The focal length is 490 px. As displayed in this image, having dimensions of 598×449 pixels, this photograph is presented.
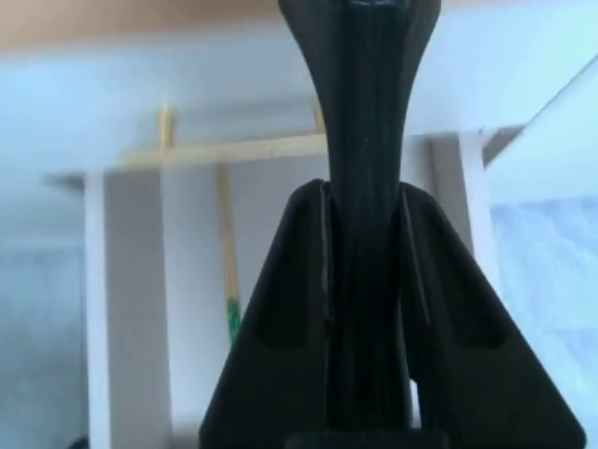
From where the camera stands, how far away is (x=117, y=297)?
455mm

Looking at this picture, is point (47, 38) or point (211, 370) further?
point (211, 370)

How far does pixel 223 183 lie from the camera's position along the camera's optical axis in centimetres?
59.2

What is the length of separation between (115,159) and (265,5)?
10.67 inches

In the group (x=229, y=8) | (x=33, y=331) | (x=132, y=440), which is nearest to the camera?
(x=229, y=8)

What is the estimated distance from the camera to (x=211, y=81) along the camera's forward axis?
29.3 centimetres

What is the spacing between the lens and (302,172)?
600 mm

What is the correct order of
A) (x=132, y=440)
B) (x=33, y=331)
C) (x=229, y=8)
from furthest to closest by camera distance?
(x=33, y=331) > (x=132, y=440) > (x=229, y=8)

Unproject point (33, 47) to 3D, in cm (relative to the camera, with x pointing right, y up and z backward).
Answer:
(-11.0, 7.4, -20.6)

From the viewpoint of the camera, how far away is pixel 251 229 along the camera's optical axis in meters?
0.587

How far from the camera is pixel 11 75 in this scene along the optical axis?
256 mm

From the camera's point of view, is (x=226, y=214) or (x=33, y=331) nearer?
(x=226, y=214)

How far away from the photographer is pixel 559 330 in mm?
870

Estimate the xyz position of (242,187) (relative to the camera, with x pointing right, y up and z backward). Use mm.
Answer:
(-67, 45, -592)

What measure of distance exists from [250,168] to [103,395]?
29.5 centimetres

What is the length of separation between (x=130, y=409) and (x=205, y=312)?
0.456ft

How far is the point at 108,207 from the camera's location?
45.3 cm

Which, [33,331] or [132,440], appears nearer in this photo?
[132,440]

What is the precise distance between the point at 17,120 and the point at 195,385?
0.347 metres

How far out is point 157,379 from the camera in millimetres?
509

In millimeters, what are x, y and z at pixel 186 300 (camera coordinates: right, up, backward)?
(-126, -84, -560)

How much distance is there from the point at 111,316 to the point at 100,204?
10.0 cm

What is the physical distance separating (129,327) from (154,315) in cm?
5.5
